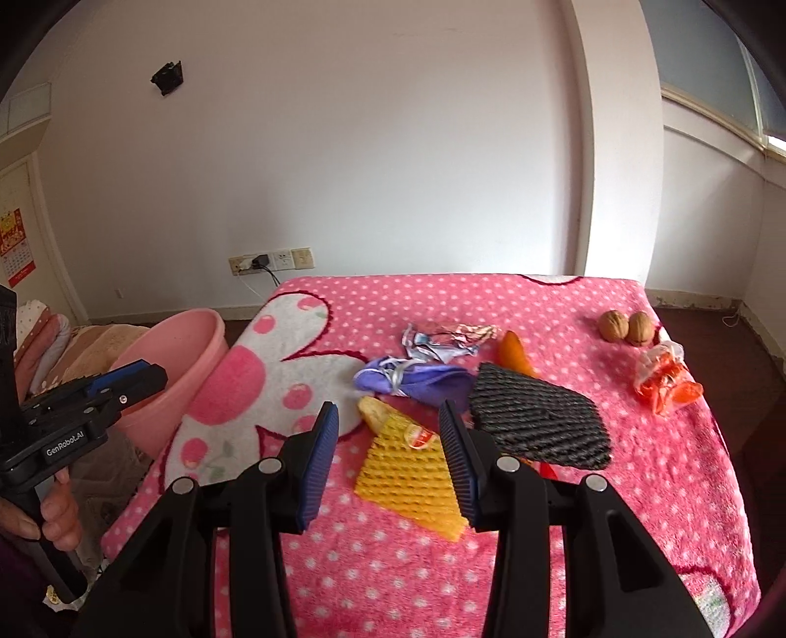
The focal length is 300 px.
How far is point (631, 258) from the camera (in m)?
0.74
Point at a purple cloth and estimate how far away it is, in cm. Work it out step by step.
Location: (430, 384)
Edges: (411, 397), (418, 361)
Size in the image = sqrt((418 - 411)**2 + (397 - 361)**2) = 37 px
Real size ~ 2.9 cm
Distance = focal length * real size / size in the image = 300 * 2.9 / 37 = 23.5 cm
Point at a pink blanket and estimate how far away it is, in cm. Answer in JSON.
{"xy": [364, 570], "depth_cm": 13.8}
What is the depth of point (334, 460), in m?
0.21
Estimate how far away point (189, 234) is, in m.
1.14
